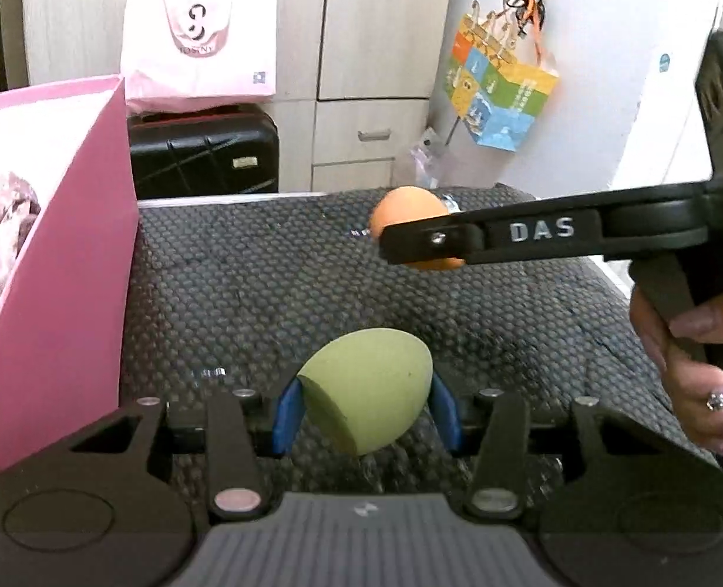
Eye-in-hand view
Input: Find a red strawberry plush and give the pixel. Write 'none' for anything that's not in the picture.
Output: none
Input: Give a pixel on the pink box, and its distance along the optical axis in millimeters. Write 'none' for anything that's not in the picture.
Output: column 64, row 261, 125 mm
Input: How far does the camera sit from the green sponge, in millimeters? Write 'none' for anything that's not in the picture.
Output: 126 mm
Input: What distance is pixel column 334, row 214 from the camera at, in millimeters?
Output: 328 mm
